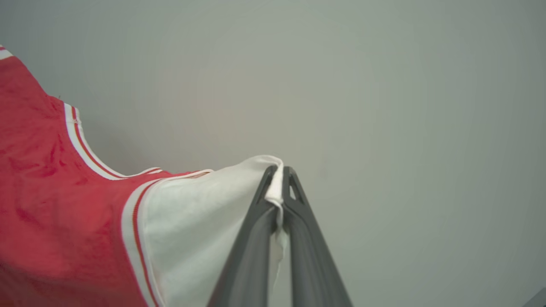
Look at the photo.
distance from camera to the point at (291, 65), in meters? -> 0.322
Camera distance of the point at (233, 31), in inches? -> 12.9
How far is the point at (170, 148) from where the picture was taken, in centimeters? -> 38.9
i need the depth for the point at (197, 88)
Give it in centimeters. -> 35.0
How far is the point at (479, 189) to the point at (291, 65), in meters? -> 0.346
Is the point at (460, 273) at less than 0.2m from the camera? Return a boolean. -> false
